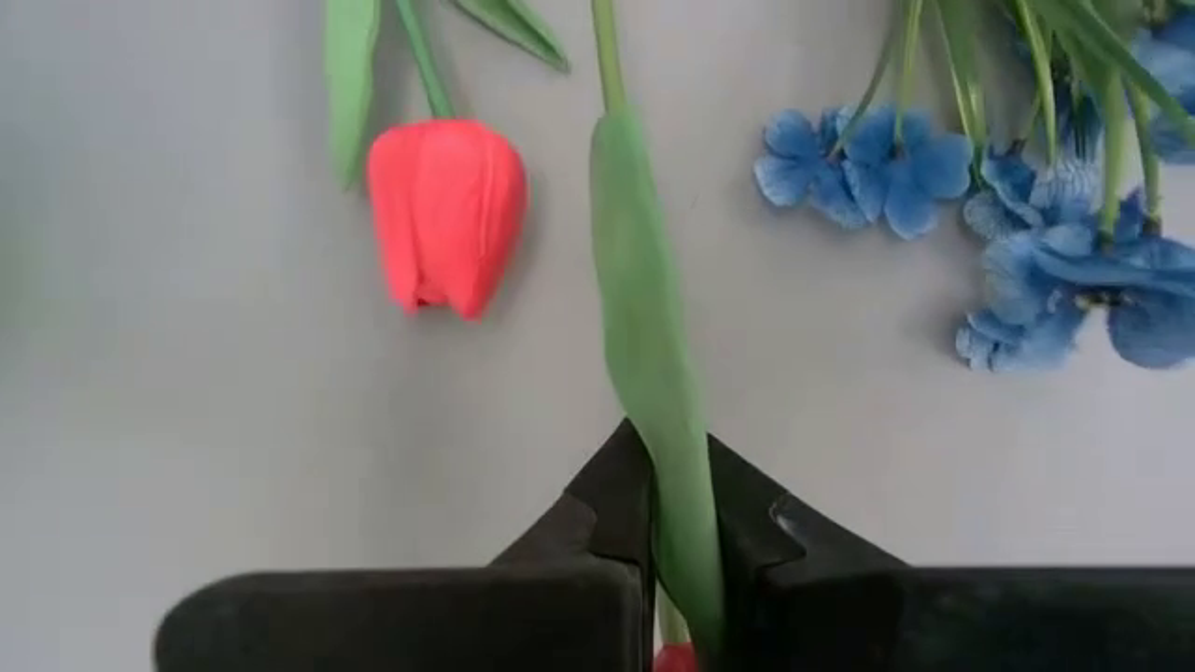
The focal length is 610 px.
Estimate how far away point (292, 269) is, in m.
0.153
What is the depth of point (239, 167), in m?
0.152
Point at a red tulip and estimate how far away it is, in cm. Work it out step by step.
Position in the image: (445, 167)
Edges: (448, 120), (448, 305)
Size in pixels = 305 - 120 = 185 px
True size ≈ 4.0 cm
Depth = focal length · true size / size in pixels = 610 · 4.0 / 185 = 13.2 cm
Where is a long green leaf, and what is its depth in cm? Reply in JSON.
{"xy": [350, 30], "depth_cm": 13.8}
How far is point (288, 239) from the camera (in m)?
0.153
